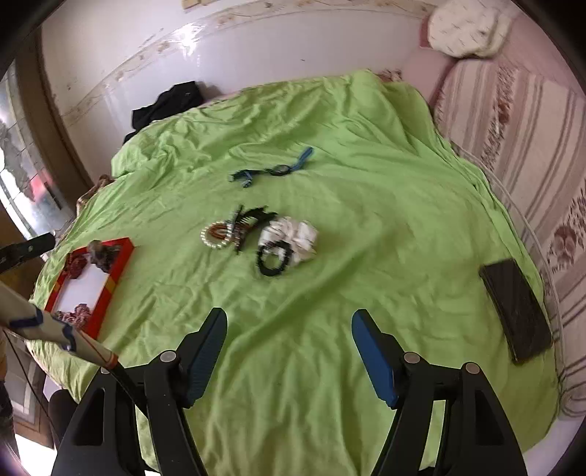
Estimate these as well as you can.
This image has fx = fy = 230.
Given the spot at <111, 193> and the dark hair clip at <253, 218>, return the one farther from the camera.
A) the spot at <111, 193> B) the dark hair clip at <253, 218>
A
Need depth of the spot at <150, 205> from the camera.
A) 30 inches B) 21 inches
B
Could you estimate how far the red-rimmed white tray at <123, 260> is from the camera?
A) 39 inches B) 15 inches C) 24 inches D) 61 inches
B
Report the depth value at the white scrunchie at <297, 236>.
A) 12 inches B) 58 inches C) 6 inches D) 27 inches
A
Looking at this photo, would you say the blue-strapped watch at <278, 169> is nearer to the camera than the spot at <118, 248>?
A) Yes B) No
B
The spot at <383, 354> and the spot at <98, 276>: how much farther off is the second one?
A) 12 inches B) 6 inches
A
